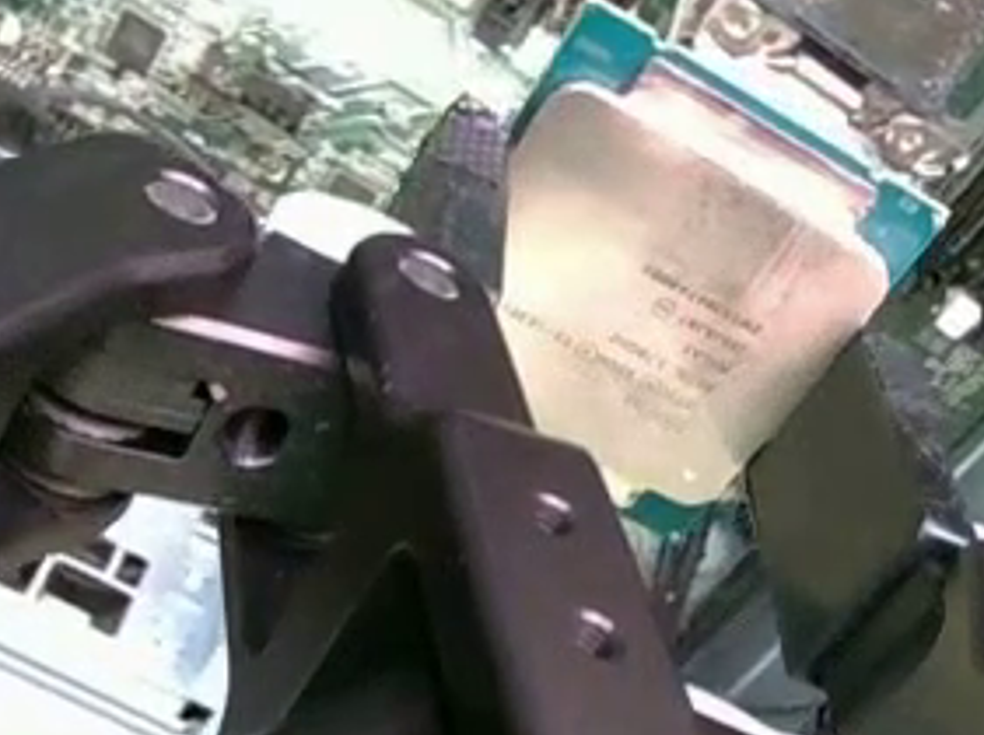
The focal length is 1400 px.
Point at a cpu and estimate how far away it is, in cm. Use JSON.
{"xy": [684, 267], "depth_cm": 14.5}
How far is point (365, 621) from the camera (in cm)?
9.0
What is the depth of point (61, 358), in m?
0.097
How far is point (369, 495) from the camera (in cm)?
9.4
